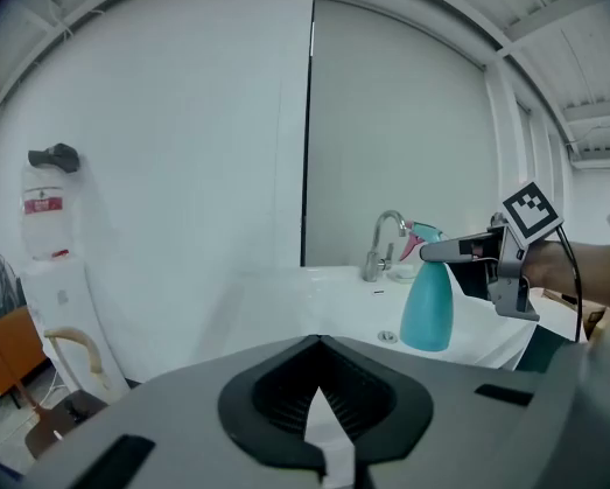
Prompt: Nearer to camera: the spot at [364, 212], or the spot at [228, 201]? Return JSON.
Response: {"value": "spot at [228, 201]"}

Prompt: Nearer to camera: the spot at [367, 135], or the spot at [217, 232]? Return JSON.
Response: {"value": "spot at [217, 232]"}

Prompt: Nearer to camera: the spot at [331, 198], or the spot at [257, 149]? Return JSON.
Response: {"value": "spot at [257, 149]"}

Prompt: Is the spot at [346, 162] in excess of 95 cm from the lens? Return JSON.
Response: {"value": false}

Prompt: How far do you reckon the spot at [346, 162] is from the spot at [217, 232] in centimetres? Return JSON.
Response: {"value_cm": 63.0}

